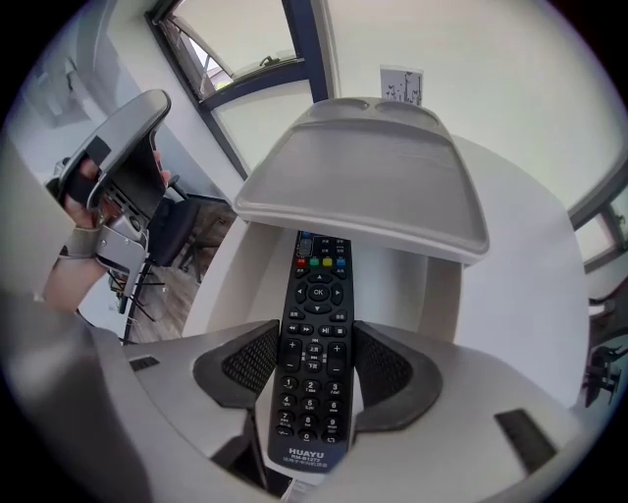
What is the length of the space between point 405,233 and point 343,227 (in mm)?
35

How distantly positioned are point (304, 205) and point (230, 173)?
1.40 metres

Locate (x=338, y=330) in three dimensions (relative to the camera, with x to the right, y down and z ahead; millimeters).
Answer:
(15, 58, 98)

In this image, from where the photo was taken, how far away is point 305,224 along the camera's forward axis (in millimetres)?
92

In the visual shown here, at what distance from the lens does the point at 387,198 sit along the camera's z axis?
0.09 metres

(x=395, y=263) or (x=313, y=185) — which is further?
(x=395, y=263)

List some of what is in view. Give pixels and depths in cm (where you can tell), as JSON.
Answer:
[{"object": "open white drawer", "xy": [437, 291]}, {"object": "remote", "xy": [318, 279], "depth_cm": 11.2}, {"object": "grey tray", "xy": [362, 182], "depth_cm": 9.8}]

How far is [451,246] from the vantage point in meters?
0.07

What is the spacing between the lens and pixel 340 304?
0.11 meters

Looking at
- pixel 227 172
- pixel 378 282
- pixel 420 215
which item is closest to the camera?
pixel 420 215

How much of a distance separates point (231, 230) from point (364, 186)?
20.8cm

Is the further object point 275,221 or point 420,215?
point 275,221

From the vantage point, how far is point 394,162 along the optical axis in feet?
0.33

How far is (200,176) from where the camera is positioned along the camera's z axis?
37.22 inches

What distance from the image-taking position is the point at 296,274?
11.5 centimetres

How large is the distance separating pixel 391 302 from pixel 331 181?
11.3 centimetres

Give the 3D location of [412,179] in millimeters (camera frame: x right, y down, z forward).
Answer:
(71, -53, 92)

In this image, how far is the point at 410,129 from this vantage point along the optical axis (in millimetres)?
118
